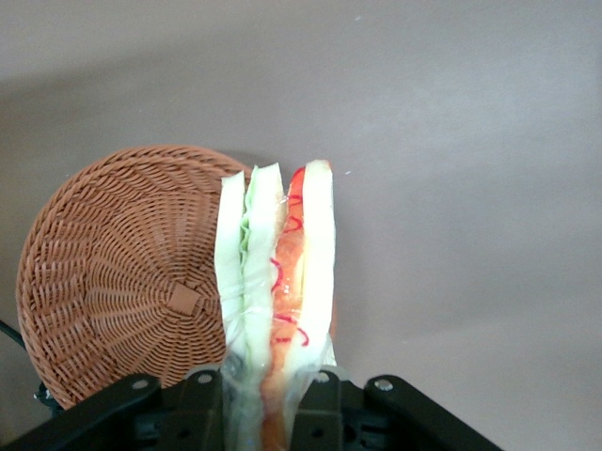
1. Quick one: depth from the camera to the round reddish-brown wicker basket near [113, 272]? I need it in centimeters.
The camera is 36.2 centimeters from the round reddish-brown wicker basket near [113, 272].
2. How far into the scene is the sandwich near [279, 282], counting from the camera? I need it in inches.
The depth is 5.5 inches.
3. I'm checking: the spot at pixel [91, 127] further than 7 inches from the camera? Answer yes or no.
yes
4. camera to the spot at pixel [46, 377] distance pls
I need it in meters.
Approximately 0.342 meters.
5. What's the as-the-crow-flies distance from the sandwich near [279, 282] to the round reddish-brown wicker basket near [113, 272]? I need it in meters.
Somewhere around 0.288 meters.
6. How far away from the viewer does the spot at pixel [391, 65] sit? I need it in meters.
About 0.337 meters.
